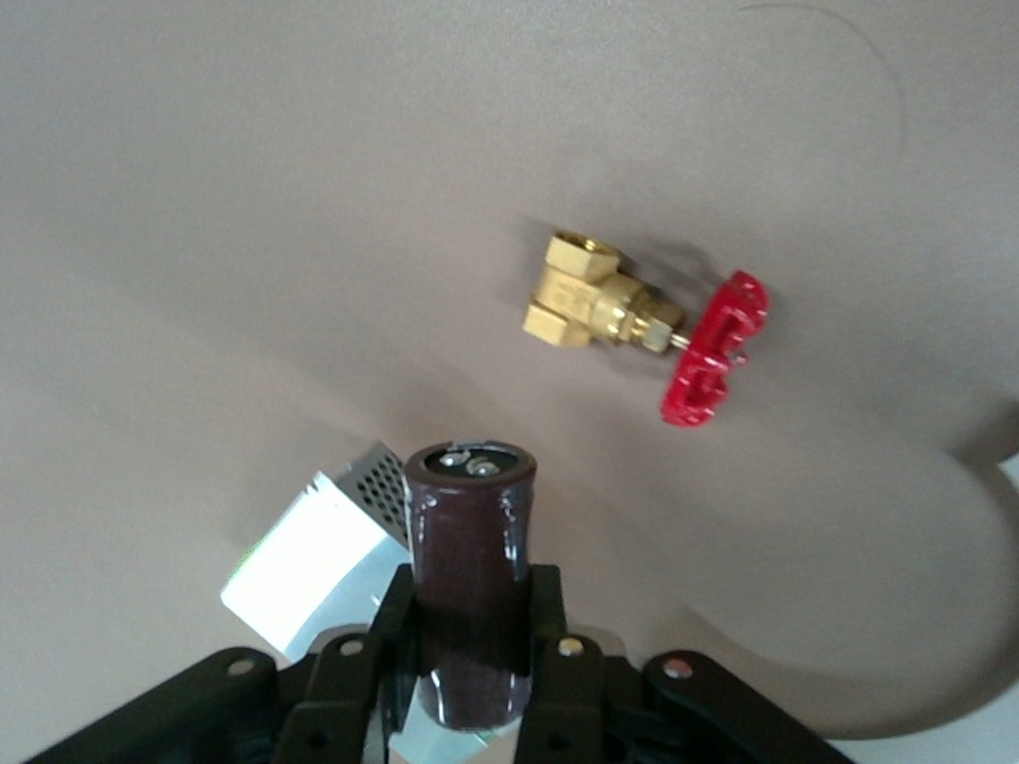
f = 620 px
If the robot must leave behind whichever item appears nearer the top of the photo, which of the dark brown cylindrical electrolytic capacitor or the red-handled brass valve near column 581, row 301 does it take?
1) the dark brown cylindrical electrolytic capacitor
2) the red-handled brass valve
1
If the photo is trimmed a little at a time from the bottom, which of the red-handled brass valve or the dark brown cylindrical electrolytic capacitor gets cut off first?
1) the red-handled brass valve
2) the dark brown cylindrical electrolytic capacitor
2
